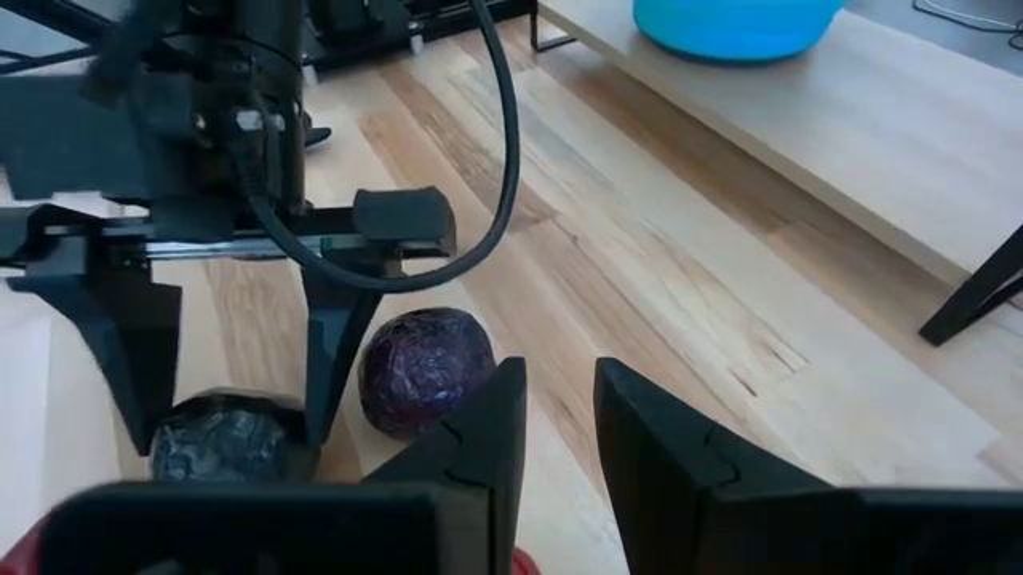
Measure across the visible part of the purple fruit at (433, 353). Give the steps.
Actual size ≈ 6.2 cm
Edges: (364, 411), (476, 318)
Size in pixels = sqrt((476 - 364)^2 + (411 - 318)^2) = 146 px
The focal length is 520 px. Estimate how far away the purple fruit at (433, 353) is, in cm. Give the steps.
Distance from the camera = focal length * actual size / size in pixels = 520 * 6.2 / 146 = 22.1 cm
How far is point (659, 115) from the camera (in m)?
0.411
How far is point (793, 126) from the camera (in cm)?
31.9
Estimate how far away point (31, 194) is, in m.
0.146
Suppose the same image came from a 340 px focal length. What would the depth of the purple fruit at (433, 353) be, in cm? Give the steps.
Distance from the camera = focal length * actual size / size in pixels = 340 * 6.2 / 146 = 14.4 cm
